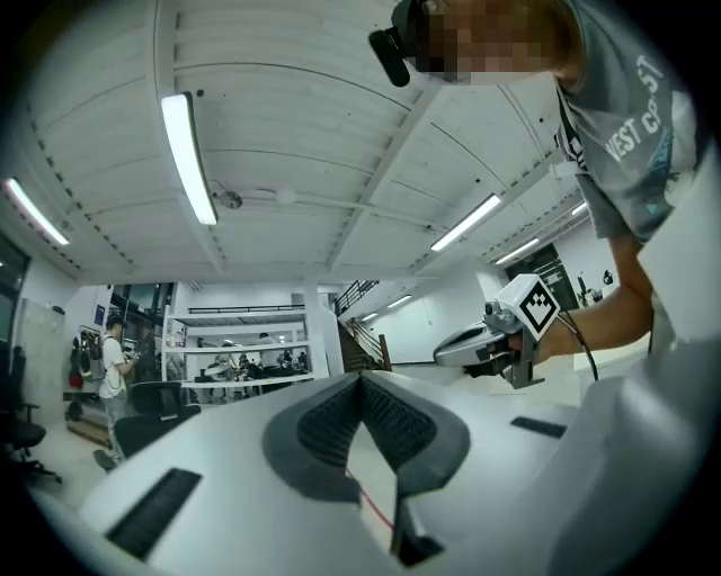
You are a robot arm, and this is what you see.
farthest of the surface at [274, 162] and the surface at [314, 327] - The surface at [314, 327]
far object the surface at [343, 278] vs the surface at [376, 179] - The surface at [343, 278]
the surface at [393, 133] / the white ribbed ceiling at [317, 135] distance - 0.73 m
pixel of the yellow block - Not in this picture
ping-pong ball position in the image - Ping-pong ball not visible
